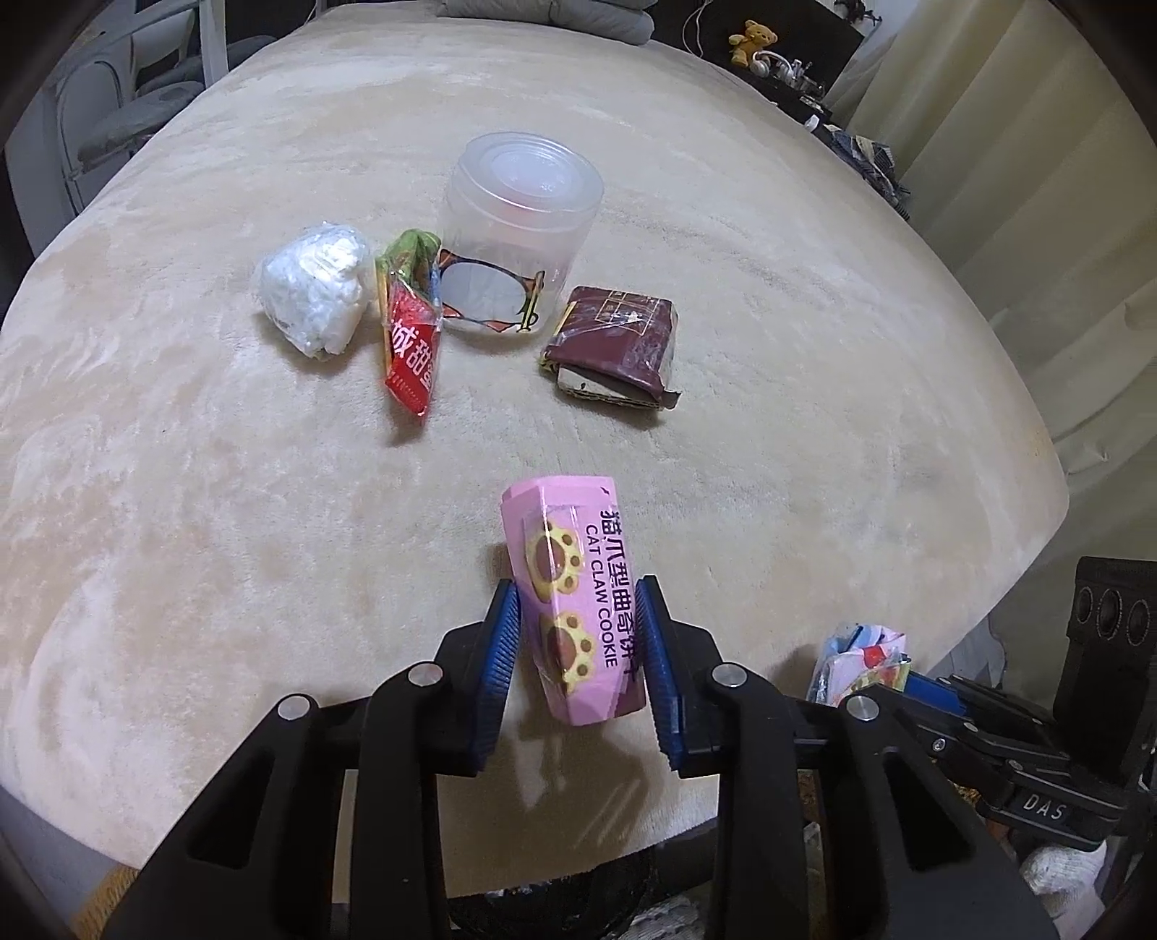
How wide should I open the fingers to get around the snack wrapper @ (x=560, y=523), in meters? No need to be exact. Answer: 0.03
